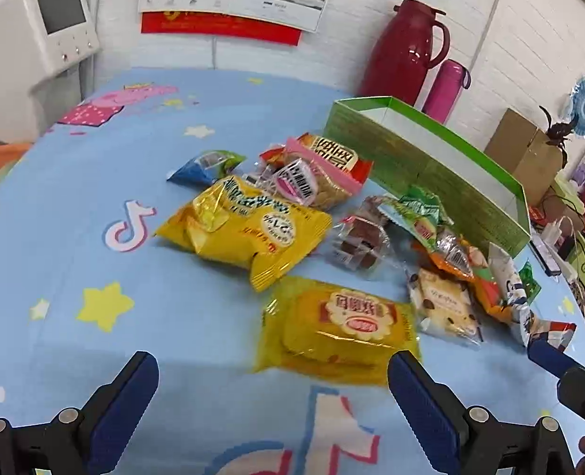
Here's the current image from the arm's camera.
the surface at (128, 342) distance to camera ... 5.8 inches
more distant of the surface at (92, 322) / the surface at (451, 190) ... the surface at (451, 190)
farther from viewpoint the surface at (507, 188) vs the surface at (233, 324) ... the surface at (507, 188)
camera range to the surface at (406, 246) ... 10.7 inches
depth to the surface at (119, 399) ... 2.7 inches
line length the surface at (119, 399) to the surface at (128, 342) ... 3.6 inches
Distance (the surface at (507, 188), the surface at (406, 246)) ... 11.8 inches
